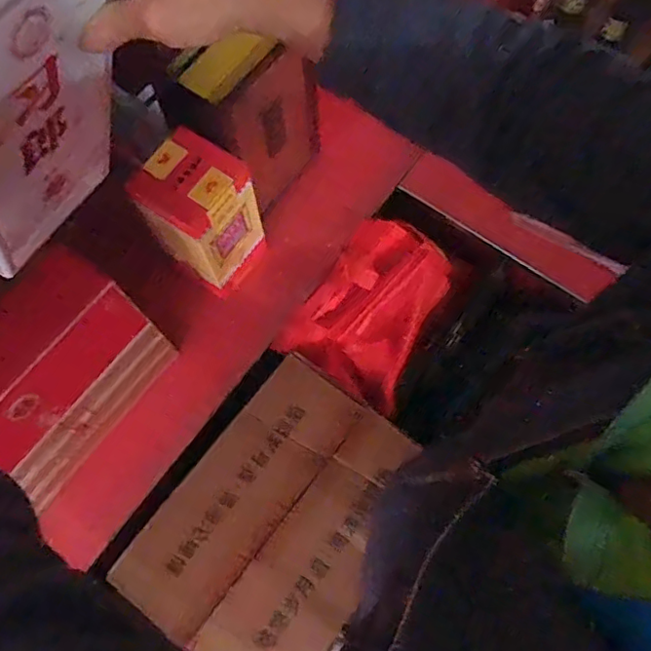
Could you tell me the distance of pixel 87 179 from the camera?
506 millimetres

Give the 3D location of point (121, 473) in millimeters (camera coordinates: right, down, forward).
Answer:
(-312, 226, 859)

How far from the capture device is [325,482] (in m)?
0.866

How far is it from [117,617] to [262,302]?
71.9 centimetres

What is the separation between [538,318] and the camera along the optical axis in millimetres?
935

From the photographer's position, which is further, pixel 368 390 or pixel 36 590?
pixel 368 390

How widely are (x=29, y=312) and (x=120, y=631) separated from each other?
2.104 feet

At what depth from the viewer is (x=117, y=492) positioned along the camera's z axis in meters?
0.857

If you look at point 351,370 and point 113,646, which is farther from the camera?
point 351,370

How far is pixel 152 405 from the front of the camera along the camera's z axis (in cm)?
86.8

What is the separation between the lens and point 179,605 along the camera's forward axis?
0.798 meters

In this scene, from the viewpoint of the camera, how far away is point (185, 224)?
0.700 meters

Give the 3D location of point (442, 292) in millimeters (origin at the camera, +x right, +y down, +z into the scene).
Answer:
(196, -54, 936)

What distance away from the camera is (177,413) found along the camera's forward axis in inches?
34.63

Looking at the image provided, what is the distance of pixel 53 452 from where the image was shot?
0.702m

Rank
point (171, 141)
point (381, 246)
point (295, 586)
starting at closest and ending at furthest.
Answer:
point (171, 141)
point (295, 586)
point (381, 246)

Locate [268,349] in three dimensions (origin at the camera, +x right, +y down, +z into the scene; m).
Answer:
(-0.096, 0.040, 0.944)

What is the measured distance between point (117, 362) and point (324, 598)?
1.473 ft

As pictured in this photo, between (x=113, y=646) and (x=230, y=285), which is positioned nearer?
(x=113, y=646)

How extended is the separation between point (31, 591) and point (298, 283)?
76.6 cm

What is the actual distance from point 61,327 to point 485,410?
2.177 ft

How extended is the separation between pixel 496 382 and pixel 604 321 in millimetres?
196

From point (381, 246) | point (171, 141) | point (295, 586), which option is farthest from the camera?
point (381, 246)
